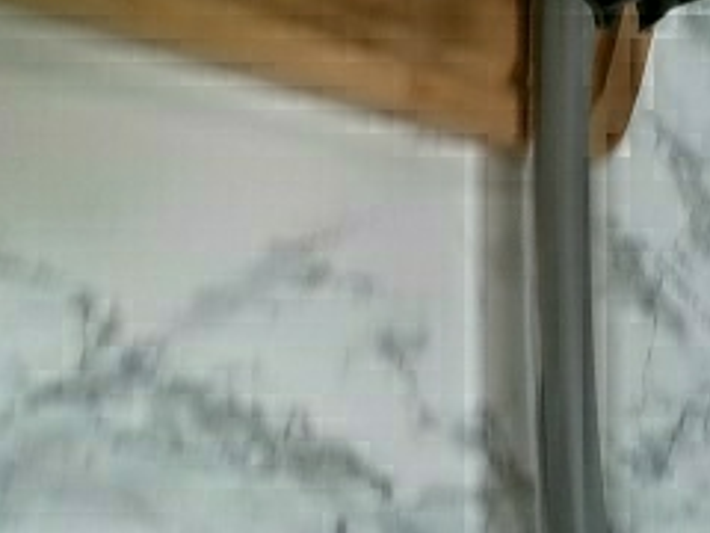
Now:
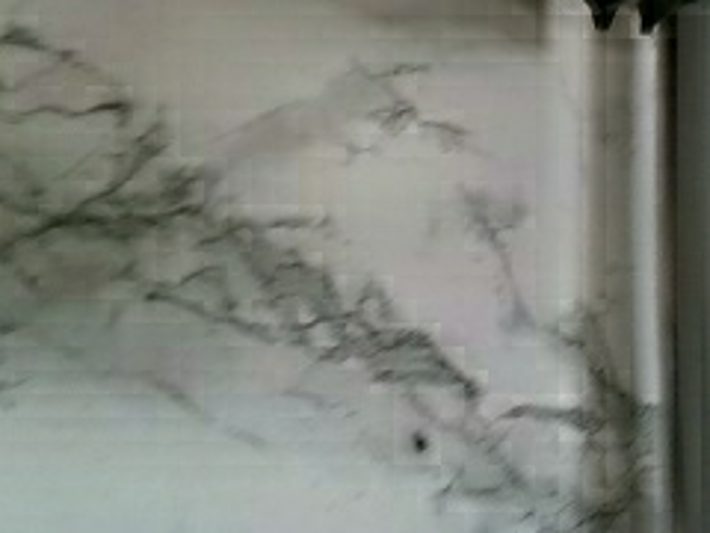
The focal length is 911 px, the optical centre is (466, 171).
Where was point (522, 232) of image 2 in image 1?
[427, 351]
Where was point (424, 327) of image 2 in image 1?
[343, 438]
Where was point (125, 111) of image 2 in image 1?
[95, 302]
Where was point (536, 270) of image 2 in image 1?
[438, 382]
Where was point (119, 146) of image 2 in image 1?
[91, 330]
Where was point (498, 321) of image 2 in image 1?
[407, 425]
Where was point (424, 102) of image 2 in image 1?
[338, 259]
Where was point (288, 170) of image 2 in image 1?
[225, 329]
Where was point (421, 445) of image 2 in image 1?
[343, 527]
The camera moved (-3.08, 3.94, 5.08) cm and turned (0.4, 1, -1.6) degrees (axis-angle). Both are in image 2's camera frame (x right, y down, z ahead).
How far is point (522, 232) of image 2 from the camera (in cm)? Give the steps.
In image 1: (427, 351)
Lens distortion: small
With the camera's turn undone = (427, 351) rotated by (-0.4, -1, 1.6) degrees = (406, 356)
Disparity in y = 356 - 232 = 124 px
Pixels from centre = 356 - 171 = 185 px
Depth = (focal length * move down - pixels from centre * move ahead) / disparity = (911 * 3.94 - 185 * 5.08) / 124 = (3589.34 - 939.8) / 124 = 2649.54 / 124 = 21.4 cm
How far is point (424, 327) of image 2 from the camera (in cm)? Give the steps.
In image 1: (343, 438)
Lens distortion: small
With the camera's turn undone = (343, 438) rotated by (-0.4, -1, 1.6) degrees = (319, 442)
Disparity in y = 442 - 327 = 115 px
Pixels from centre = 442 - 171 = 271 px
Depth = (focal length * move down - pixels from centre * move ahead) / disparity = (911 * 3.94 - 271 * 5.08) / 115 = (3589.34 - 1376.68) / 115 = 2212.66 / 115 = 19.2 cm
